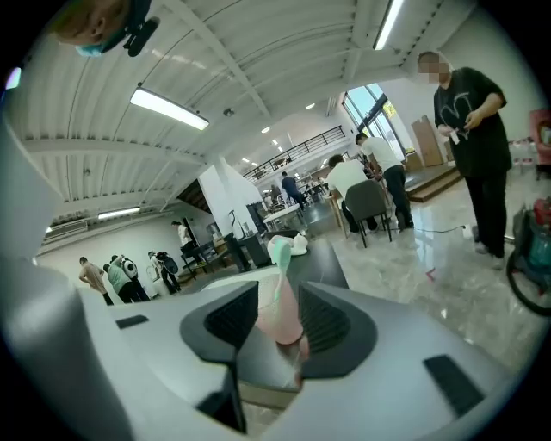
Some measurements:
[request] How far into the scene is the spot at (157, 203), counting from the camera?
(A) 17 feet (B) 11 feet
[reply] (B)
[request] What's the camera's distance to the spot at (228, 125)?
(A) 28 feet (B) 14 feet (C) 4 feet (D) 7 feet
[reply] (D)
[request] From the camera, how far is the spot at (162, 189)?
(A) 5 feet (B) 10 feet
[reply] (B)
[request] Using depth, how far is the spot at (193, 141) from the spot at (157, 203)?
(A) 4 feet (B) 9 feet
[reply] (B)
